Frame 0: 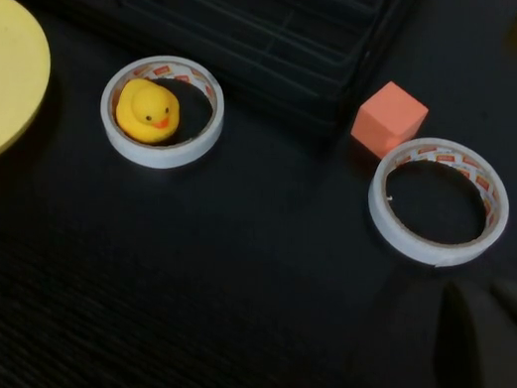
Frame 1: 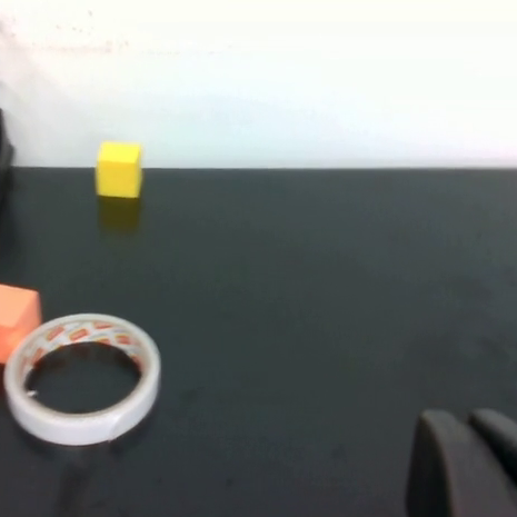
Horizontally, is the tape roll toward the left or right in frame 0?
right
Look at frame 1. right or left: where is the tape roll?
left
